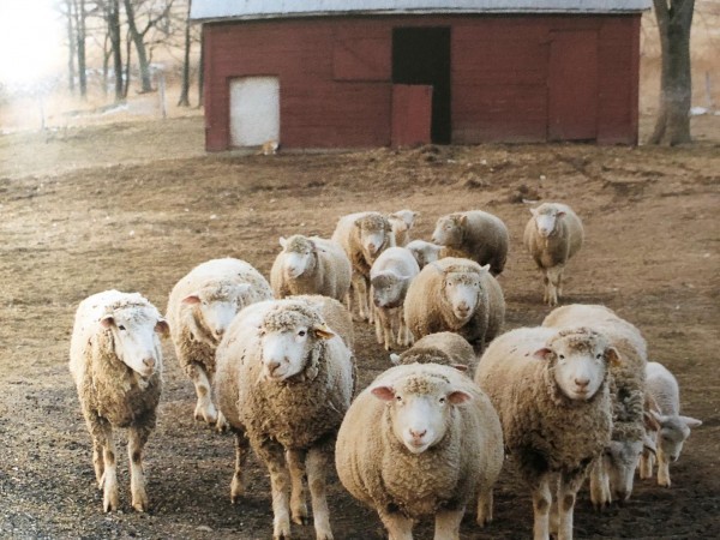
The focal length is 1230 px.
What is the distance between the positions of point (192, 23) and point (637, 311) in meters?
15.9

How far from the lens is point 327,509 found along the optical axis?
816 centimetres

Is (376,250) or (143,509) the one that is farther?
(376,250)

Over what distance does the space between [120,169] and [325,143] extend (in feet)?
14.9

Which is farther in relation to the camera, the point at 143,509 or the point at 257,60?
the point at 257,60

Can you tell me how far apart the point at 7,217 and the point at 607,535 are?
56.2 ft

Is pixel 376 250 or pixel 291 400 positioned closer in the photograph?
pixel 291 400

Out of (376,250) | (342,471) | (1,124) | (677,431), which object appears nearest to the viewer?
(342,471)

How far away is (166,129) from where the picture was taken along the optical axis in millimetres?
34969

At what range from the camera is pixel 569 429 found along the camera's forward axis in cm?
798

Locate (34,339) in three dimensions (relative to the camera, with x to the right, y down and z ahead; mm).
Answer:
(-3855, 816, 14508)

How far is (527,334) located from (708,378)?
4026 mm

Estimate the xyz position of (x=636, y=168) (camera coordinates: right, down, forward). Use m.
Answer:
(5.36, -1.97, 23.78)

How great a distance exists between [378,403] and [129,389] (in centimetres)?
219

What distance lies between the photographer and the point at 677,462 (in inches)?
394

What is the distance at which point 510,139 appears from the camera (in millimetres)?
27141

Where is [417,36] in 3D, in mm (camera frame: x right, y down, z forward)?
(1491, -6103, 32062)

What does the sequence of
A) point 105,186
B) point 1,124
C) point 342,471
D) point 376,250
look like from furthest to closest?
1. point 1,124
2. point 105,186
3. point 376,250
4. point 342,471

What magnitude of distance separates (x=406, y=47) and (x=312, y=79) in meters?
6.20

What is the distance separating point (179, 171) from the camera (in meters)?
25.5

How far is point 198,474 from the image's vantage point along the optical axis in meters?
9.49

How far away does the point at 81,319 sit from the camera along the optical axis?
9.77m

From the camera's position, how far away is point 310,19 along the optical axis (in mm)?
27141
